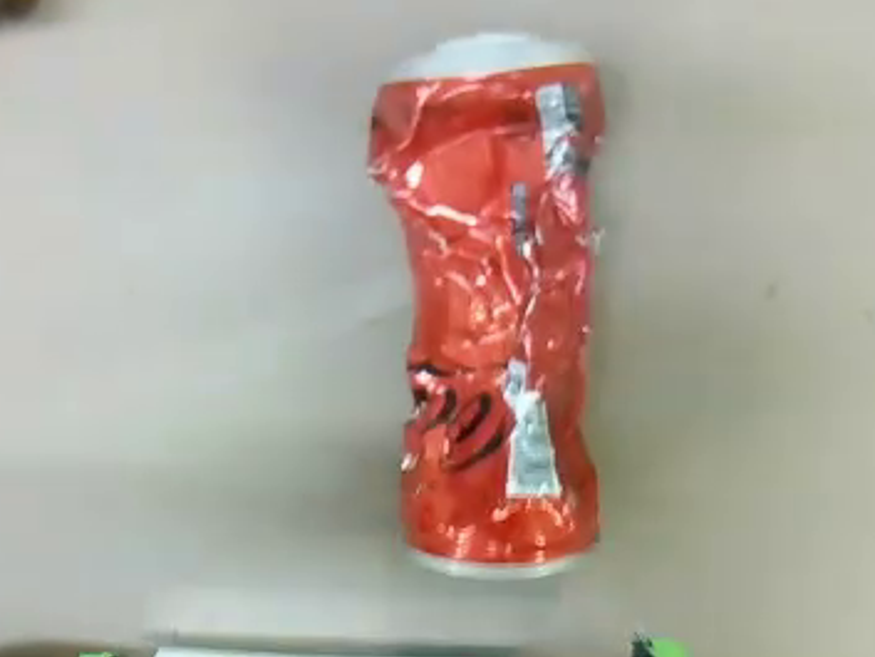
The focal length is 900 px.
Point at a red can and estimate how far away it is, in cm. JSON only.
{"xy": [487, 122], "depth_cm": 19.5}
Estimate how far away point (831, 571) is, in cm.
25.6
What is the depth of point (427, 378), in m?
0.218
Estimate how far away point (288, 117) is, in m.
0.240
